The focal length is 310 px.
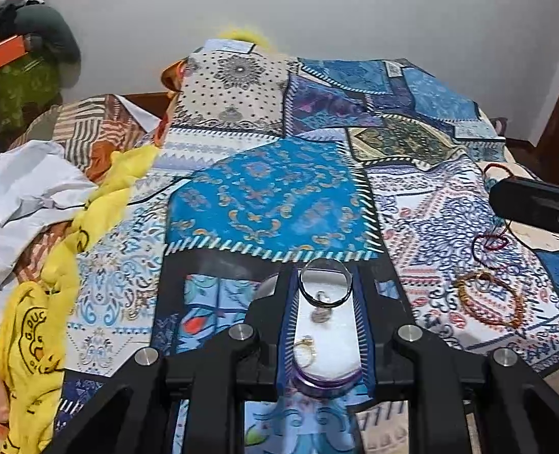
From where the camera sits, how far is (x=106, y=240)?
307 mm

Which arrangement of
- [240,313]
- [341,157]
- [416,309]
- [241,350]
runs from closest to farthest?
[241,350]
[416,309]
[240,313]
[341,157]

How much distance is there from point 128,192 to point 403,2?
1.482 m

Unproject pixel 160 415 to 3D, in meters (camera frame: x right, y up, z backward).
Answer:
(-0.030, -0.045, -0.061)

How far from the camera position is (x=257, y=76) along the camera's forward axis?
1.959ft

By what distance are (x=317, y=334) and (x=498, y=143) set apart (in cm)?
63.7

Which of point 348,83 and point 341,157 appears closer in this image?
point 341,157

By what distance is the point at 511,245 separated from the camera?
0.265 metres

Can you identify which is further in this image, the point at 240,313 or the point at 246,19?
the point at 246,19

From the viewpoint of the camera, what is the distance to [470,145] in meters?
0.588

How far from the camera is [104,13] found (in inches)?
42.28

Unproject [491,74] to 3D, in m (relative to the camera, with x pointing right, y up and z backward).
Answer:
(1.251, 0.901, -1.398)

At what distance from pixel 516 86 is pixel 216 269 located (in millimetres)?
2162

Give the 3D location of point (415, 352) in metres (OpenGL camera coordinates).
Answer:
(0.033, -0.033, -0.069)

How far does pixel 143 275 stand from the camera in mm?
286

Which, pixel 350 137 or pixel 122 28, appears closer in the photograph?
pixel 350 137

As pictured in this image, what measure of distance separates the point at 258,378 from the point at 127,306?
248 mm

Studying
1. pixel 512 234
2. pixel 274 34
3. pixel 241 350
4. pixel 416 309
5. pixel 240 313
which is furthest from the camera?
pixel 274 34

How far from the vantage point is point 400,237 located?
31.5 cm

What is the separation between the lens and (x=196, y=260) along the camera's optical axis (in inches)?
10.85

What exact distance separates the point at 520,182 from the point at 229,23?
1.471 m

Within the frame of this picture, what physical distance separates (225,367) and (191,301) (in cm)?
18.8

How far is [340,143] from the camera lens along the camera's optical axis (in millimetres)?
486
